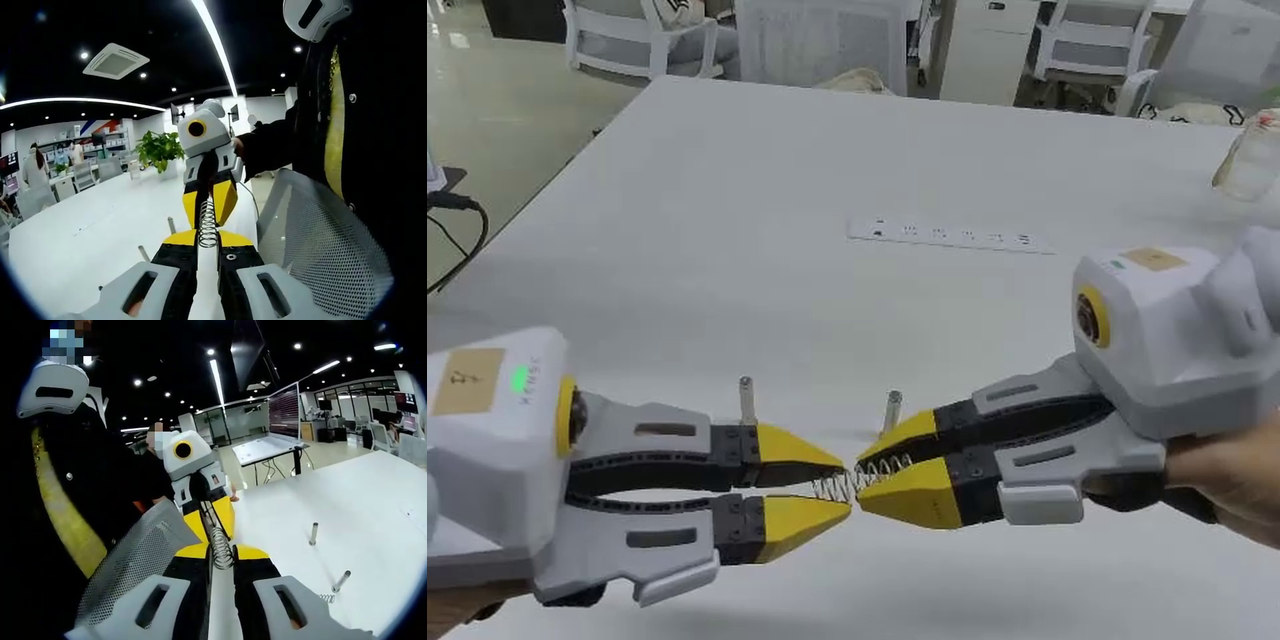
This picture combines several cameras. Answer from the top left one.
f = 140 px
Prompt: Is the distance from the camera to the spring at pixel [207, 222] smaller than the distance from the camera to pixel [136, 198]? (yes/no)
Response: yes

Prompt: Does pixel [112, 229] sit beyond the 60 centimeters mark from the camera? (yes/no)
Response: no

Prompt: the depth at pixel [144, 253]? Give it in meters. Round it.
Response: 0.22 meters

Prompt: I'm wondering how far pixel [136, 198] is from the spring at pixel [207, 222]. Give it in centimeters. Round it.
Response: 62 centimeters

